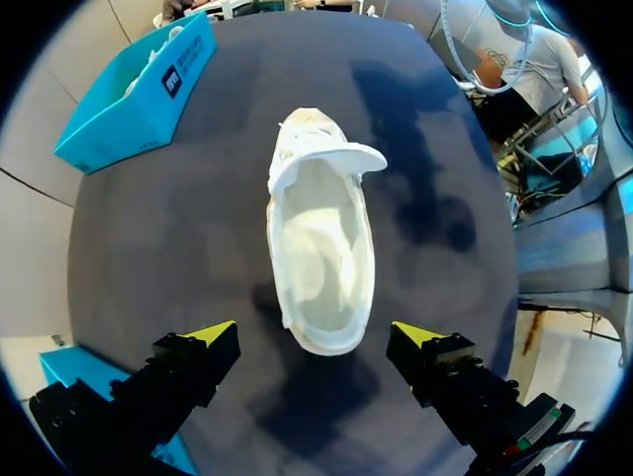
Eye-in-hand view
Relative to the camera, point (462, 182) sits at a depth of 30 centimetres.
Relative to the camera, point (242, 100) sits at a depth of 31 centimetres.
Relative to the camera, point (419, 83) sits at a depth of 35 centimetres.
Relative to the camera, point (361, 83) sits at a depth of 33 centimetres.
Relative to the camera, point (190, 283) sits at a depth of 25 centimetres.
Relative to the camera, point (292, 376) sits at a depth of 23 centimetres.
